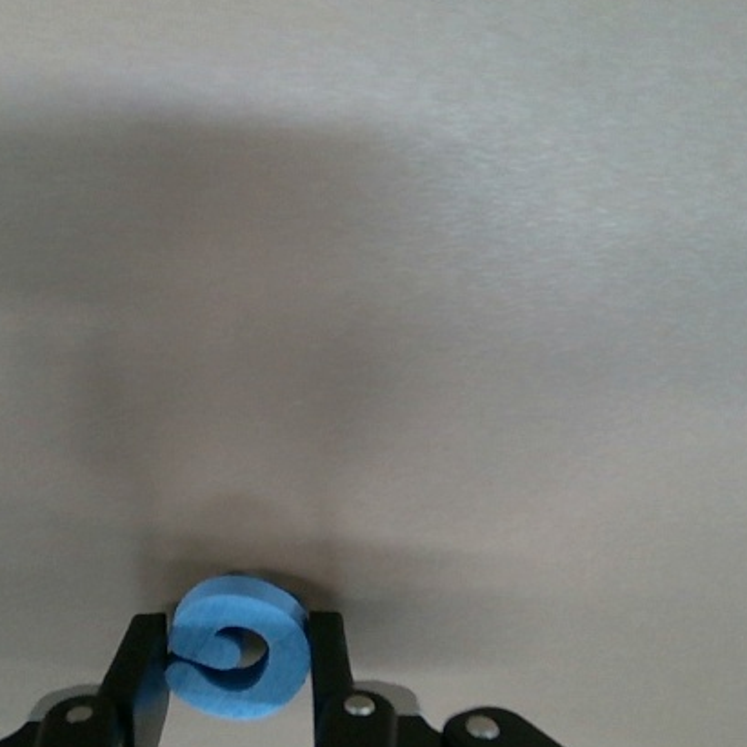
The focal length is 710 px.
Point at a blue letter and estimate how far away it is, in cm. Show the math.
Position in the image: (239, 646)
Edges: (168, 647), (309, 647)
Apparent span = 309 - 168 = 141 px
Real span ≈ 3.1 cm
Distance = focal length · real span / apparent span = 710 · 3.1 / 141 = 15.6 cm
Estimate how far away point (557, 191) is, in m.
0.134
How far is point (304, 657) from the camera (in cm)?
14.9
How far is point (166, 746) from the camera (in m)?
0.171
